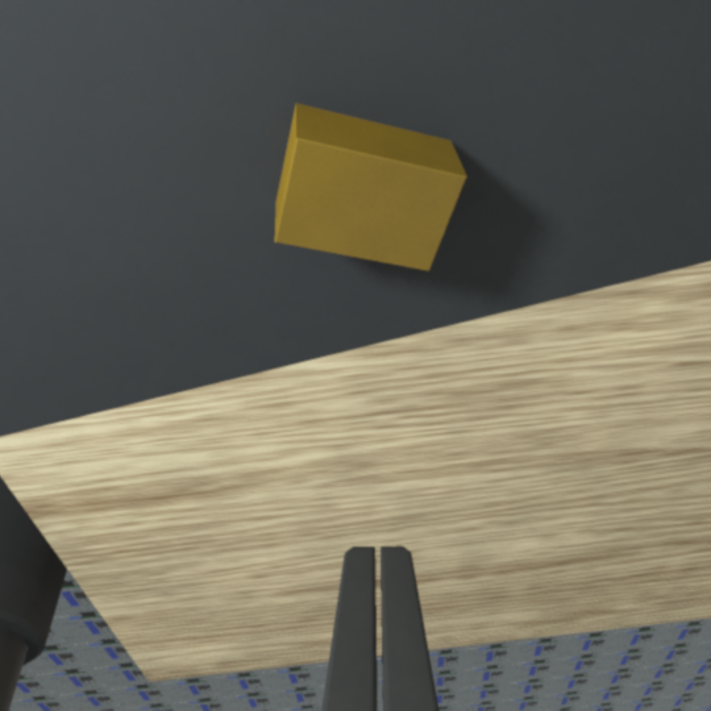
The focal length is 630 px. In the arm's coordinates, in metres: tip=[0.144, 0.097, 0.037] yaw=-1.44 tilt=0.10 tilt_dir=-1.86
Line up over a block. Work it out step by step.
Block: pixel (366, 188)
Where the gripper would land: (341, 235)
Error right in the image ≈ 0.008 m
Error up in the image ≈ 0.016 m
Image right, in the arm's axes = (cos(yaw), sin(yaw)) = (cos(-1.44), sin(-1.44)) = (0.130, -0.991)
Image up, in the arm's axes = (-sin(yaw), cos(yaw)) = (0.991, 0.130)
Move = error right × image right + error up × image up = 0.008 × (0.130, -0.991) + 0.016 × (0.991, 0.130) = (0.017, -0.006) m
Target = tip + move = (0.144, 0.097) + (0.017, -0.006) = (0.161, 0.091) m
Length of the move = √(0.017² + (-0.006)²) = 0.018 m
Lined up before moving (within 0.02 m)? 0.018 < 0.02, so yes
